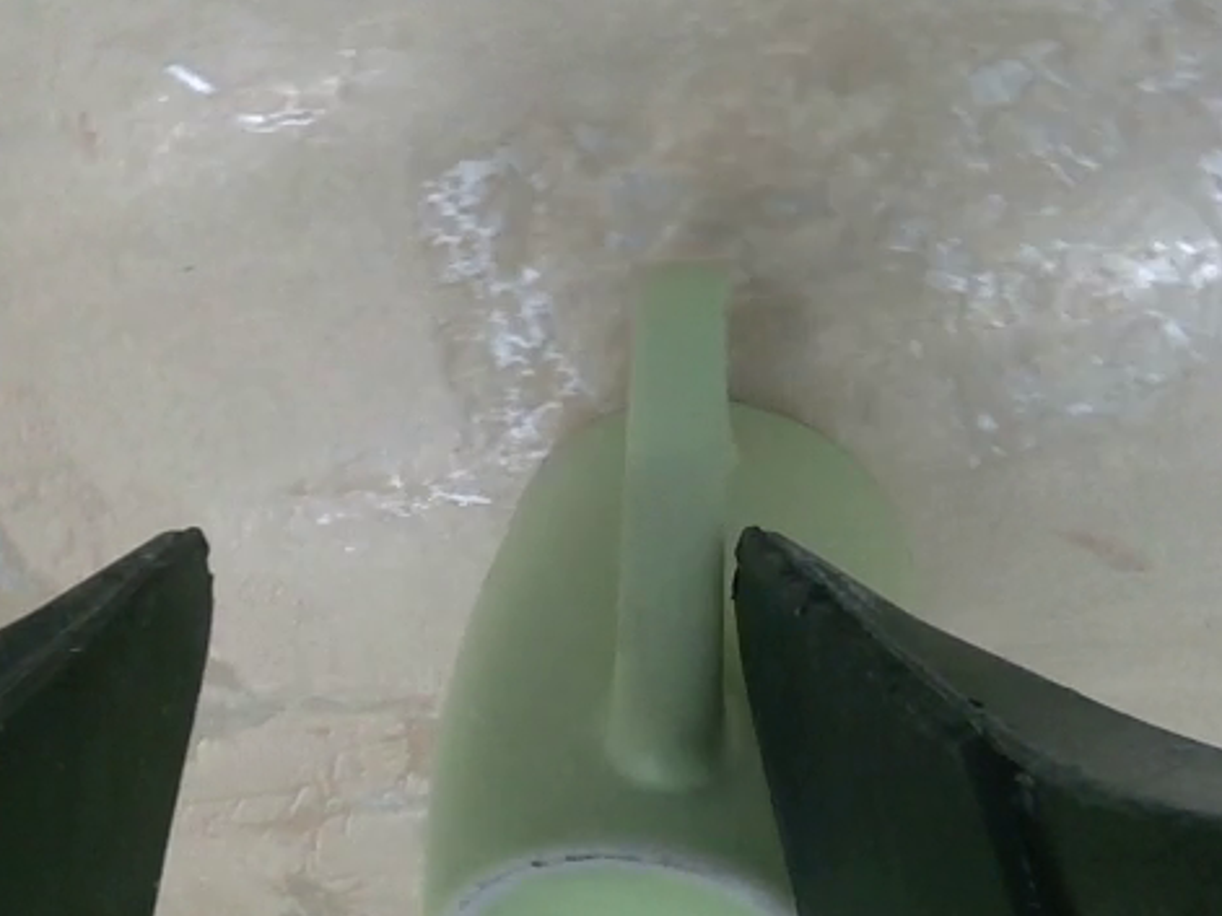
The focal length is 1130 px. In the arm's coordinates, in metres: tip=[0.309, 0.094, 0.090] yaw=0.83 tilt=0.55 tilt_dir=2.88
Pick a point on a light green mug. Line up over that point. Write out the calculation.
Light green mug: at (608, 880)
Going straight down, the gripper lands at: (572, 438)
Error right in the image ≈ 0.022 m
Error up in the image ≈ -0.023 m
Image right, in the arm's axes = (cos(yaw), sin(yaw)) = (cos(0.83), sin(0.83)) = (0.675, 0.738)
Image up, in the arm's axes = (-sin(yaw), cos(yaw)) = (-0.738, 0.675)
Move = error right × image right + error up × image up = 0.022 × (0.675, 0.738) + (-0.023) × (-0.738, 0.675) = (0.032, 0.001) m
Target = tip + move = (0.309, 0.094) + (0.032, 0.001) = (0.341, 0.095) m
Distance to move = √(0.032² + 0.001²) = 0.032 m
Lined up to begin with (within 0.02 m)? 0.032 ≥ 0.02, so no
